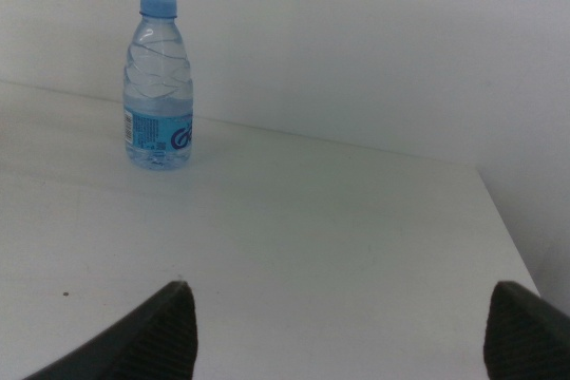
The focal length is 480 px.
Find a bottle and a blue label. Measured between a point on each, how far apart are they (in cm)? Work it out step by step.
Bottle: pixel (158, 82), depth: about 45.8 cm
Blue label: pixel (153, 132), depth: about 48.0 cm
Difference across the image: about 4.7 cm
Depth difference = 48.0 - 45.8 = 2.2 cm
Distance = sqrt(difference across the image^2 + depth difference^2) = sqrt(4.7^2 + 2.2^2) = 5.2 cm
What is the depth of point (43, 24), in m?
0.594
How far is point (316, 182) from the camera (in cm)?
54.3
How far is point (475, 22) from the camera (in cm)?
57.5
